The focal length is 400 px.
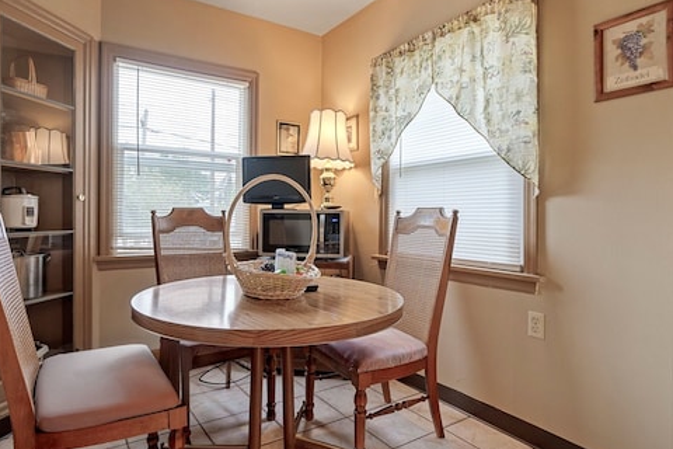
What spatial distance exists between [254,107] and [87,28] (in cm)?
122

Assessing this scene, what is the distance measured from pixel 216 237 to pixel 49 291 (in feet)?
3.45

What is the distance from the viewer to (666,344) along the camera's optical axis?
162 centimetres

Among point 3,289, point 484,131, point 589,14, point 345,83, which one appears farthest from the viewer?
point 345,83

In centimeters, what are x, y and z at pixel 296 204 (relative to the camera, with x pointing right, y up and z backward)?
(-32, 16, -306)

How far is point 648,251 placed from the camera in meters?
1.66

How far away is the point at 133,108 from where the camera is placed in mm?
2715

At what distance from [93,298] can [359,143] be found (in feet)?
7.04

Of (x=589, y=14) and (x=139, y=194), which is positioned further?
(x=139, y=194)

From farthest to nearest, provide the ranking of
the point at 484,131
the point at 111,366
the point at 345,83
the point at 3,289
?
the point at 345,83 > the point at 484,131 > the point at 111,366 > the point at 3,289

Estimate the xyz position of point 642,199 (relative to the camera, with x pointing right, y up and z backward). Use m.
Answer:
(1.20, 0.10, -1.67)

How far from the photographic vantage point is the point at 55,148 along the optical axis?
2325 millimetres

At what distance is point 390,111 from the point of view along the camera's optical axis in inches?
108

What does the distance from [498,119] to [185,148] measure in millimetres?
2124

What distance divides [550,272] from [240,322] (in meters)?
1.50

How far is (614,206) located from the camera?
69.0 inches

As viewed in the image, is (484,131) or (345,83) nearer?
(484,131)

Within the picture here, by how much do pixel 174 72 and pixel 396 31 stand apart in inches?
63.0

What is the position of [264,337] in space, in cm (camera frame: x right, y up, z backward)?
(-21, -32, -115)

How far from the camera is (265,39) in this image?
3215mm

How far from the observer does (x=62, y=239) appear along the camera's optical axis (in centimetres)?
237

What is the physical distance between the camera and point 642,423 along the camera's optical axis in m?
1.68
